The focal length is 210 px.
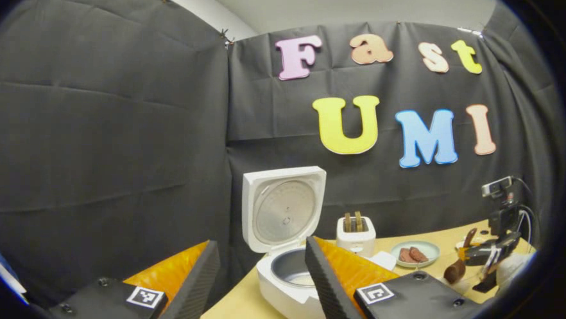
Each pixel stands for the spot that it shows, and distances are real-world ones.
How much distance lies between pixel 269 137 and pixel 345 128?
1.373 ft

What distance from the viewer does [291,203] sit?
0.56 metres

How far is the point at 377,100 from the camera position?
0.95 meters

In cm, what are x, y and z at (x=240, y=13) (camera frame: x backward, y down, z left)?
(-273.4, -294.8, 65.5)

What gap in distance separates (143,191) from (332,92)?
1.07 meters

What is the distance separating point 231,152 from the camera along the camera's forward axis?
1.20 m

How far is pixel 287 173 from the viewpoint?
0.51 m

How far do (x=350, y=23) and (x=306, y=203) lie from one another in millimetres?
1295

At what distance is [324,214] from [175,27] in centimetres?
142.3

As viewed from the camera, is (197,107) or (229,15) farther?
(229,15)

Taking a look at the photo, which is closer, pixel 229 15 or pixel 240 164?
pixel 240 164

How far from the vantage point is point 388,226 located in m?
0.92

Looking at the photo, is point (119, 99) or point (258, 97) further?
point (258, 97)

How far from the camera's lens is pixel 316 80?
1.08m

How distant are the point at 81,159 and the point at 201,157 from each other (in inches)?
24.81

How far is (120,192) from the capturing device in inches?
22.41

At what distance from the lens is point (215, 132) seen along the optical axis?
1.13 meters

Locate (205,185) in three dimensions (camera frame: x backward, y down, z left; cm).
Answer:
(-101.8, 16.0, 40.8)

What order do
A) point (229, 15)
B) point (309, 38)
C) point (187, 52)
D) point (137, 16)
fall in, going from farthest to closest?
point (229, 15) → point (309, 38) → point (187, 52) → point (137, 16)

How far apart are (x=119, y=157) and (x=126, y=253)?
1.418 feet

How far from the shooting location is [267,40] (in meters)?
1.21

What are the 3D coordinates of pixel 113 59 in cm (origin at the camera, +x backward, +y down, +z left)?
(-48.5, -43.1, 63.1)

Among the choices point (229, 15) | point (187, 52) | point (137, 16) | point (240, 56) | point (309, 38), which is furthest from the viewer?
point (229, 15)
